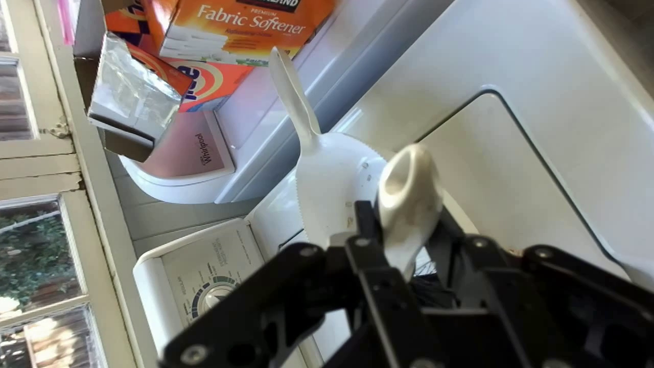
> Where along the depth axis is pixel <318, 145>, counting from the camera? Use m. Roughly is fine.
Roughly 0.44 meters from the viewpoint.
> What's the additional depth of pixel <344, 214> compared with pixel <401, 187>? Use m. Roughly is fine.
About 0.35 meters further away.
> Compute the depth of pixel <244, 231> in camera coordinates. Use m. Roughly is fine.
It's roughly 0.67 meters from the lens.
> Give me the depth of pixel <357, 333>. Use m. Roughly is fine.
It's 0.09 meters away.
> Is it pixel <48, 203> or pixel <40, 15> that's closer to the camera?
That would be pixel <48, 203>.
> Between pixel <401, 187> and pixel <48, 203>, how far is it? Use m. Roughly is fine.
Looks like 0.96 meters.
